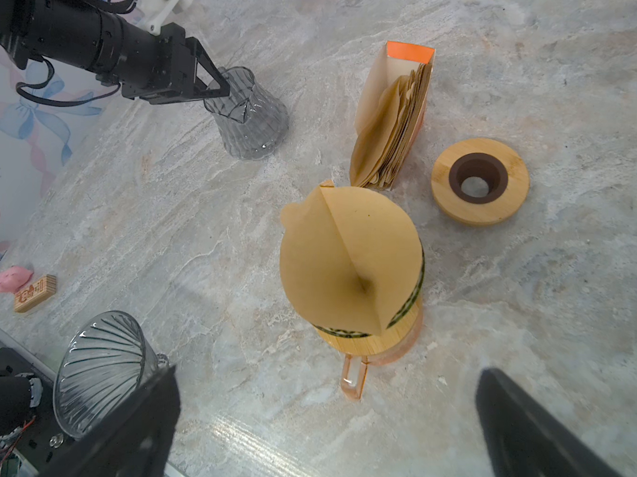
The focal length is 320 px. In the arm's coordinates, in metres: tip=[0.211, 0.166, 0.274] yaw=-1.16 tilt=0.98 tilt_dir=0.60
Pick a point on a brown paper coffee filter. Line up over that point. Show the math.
Brown paper coffee filter: at (351, 249)
Where the gripper would land: (397, 382)
Gap right in the image ≈ -0.018 m
Gap up in the image ≈ 0.091 m
Image right, in the arm's axes = (cos(yaw), sin(yaw)) = (cos(-1.16), sin(-1.16)) = (0.399, -0.917)
Image up, in the arm's axes = (-sin(yaw), cos(yaw)) = (0.917, 0.399)
Move = gap right · image right + gap up · image up = -0.018 · (0.399, -0.917) + 0.091 · (0.917, 0.399) = (0.076, 0.053) m
Goal = tip + move = (0.211, 0.166) + (0.076, 0.053) = (0.287, 0.219) m
Length of the move = √(0.076² + 0.053²) = 0.093 m
Lined up before moving (within 0.02 m)? 0.093 ≥ 0.02, so no
